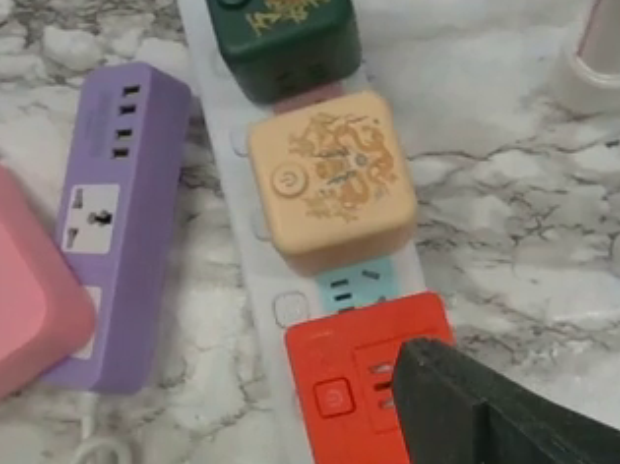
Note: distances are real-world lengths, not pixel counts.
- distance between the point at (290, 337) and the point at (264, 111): 13 cm
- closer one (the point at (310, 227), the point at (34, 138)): The point at (310, 227)
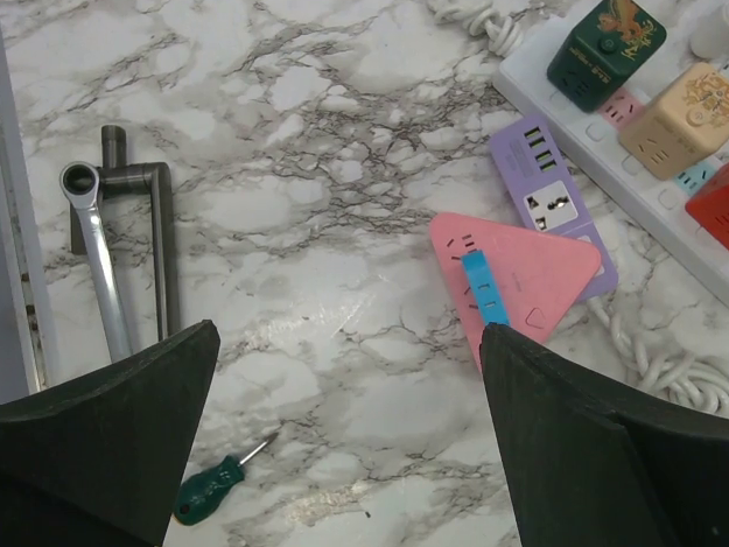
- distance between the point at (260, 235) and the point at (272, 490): 22 cm
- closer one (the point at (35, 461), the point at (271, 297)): The point at (35, 461)
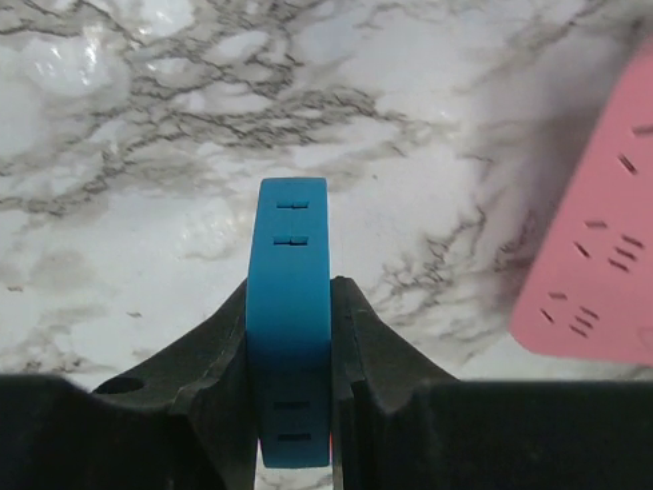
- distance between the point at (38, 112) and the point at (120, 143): 3 cm
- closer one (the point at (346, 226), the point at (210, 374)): The point at (210, 374)
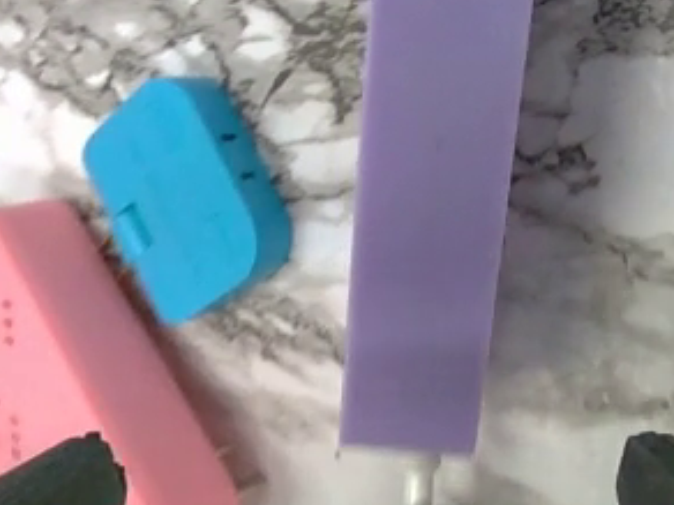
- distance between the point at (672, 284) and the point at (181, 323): 16 cm
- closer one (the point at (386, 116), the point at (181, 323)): The point at (386, 116)
